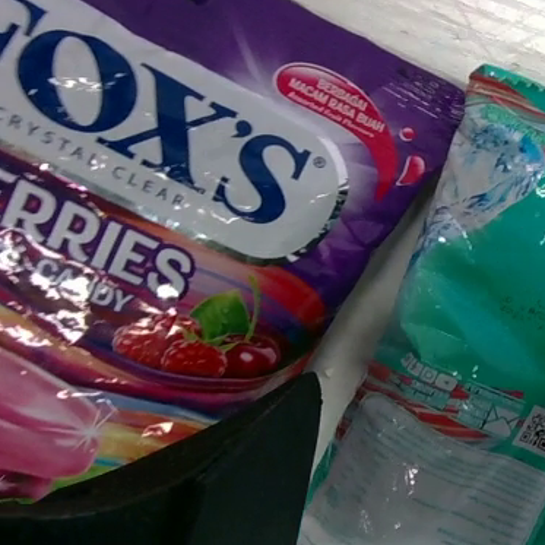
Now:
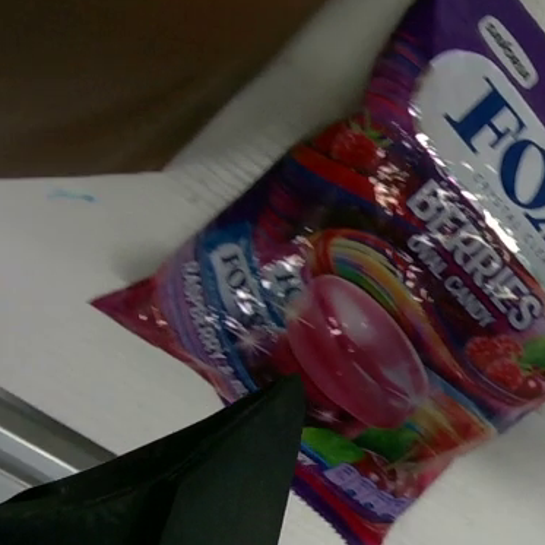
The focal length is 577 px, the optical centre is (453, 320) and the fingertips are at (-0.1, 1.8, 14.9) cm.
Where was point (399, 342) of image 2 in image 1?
[19, 370]
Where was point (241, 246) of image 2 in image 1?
out of view
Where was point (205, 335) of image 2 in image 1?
out of view
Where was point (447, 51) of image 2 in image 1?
out of view
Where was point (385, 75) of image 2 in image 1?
out of view
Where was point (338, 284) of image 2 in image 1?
out of view
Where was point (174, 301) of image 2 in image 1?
out of view
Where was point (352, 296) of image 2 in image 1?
out of view
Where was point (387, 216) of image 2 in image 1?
out of view
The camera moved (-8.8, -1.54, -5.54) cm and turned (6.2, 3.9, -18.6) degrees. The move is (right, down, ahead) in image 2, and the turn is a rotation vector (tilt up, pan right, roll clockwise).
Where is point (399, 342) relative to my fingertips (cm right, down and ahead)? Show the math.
In image 1: (19, 370)
Lens distortion: small
Corrected for the turn = (19, 370) rotated by (-6.2, -3.9, 18.6) degrees = (-49, 280)
Disparity in x = -49 - 399 = -448 px
Pixels from centre = -49 - 453 = -502 px
Depth = (focal length * move right - pixels from centre * move ahead) / disparity = (577 * (-8.8) - (-502) * (-5.54)) / (-448) = (-5077.6 - 2781.08) / (-448) = -7858.68 / (-448) = 17.5 cm
Right of the camera = (x - centre x) * depth / focal length = (399 - 453) * 17.5 / 577 = -1.6 cm
Down from the camera = (y - centre y) * depth / focal length = (342 - 320) * 17.5 / 577 = 0.7 cm
Offset = (right, down, depth) - fingertips = (-1.6, 0.7, 17.5) - (-0.1, 1.8, 14.9) = (-1.5, -1.1, 2.6) cm
Would the fingertips close on that exact spot? no
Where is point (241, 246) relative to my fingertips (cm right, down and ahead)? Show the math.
In image 1: out of view, so can't triangulate
Estimated depth ≈ 16.7 cm
Right of the camera = (x - centre x) * depth / focal length = (241 - 453) * 16.7 / 577 = -6.1 cm
Down from the camera = (y - centre y) * depth / focal length = (246 - 320) * 16.7 / 577 = -2.1 cm
Offset = (right, down, depth) - fingertips = (-6.1, -2.1, 16.7) - (-0.1, 1.8, 14.9) = (-6.0, -3.9, 1.8) cm
Would the fingertips close on that exact spot? no
